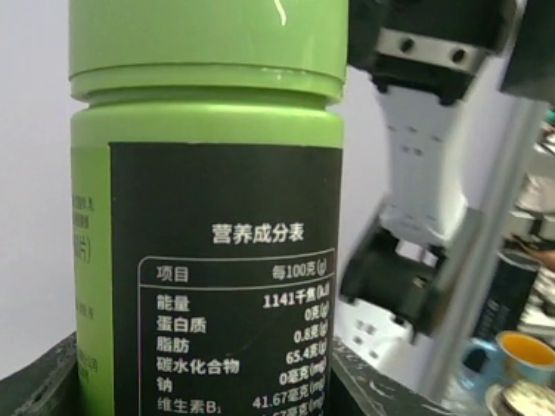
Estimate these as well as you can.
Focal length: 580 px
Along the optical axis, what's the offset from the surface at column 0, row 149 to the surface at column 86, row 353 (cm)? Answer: -54.2 cm
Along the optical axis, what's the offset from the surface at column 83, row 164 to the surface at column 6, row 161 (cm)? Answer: 55.0 cm
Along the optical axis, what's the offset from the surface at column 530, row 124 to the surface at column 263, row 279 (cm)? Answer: -62.1 cm
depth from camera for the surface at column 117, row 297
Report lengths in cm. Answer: 8.9 cm
